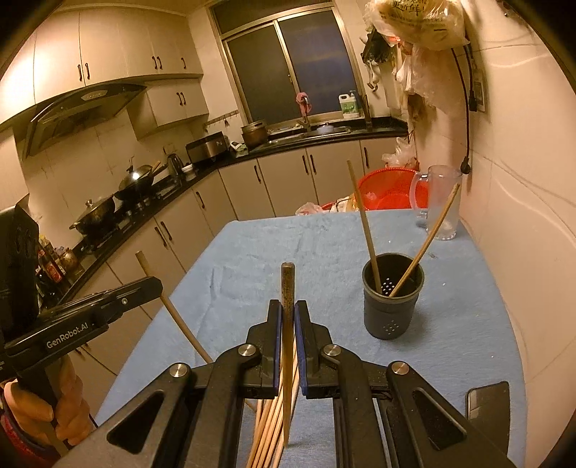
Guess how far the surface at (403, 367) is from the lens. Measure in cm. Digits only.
6.4
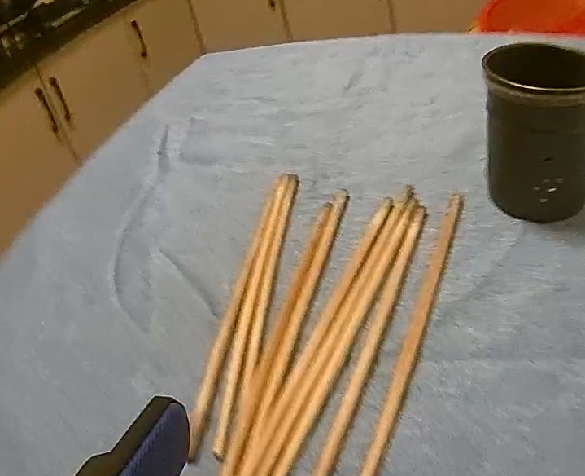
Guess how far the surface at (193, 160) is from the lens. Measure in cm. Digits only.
47.7
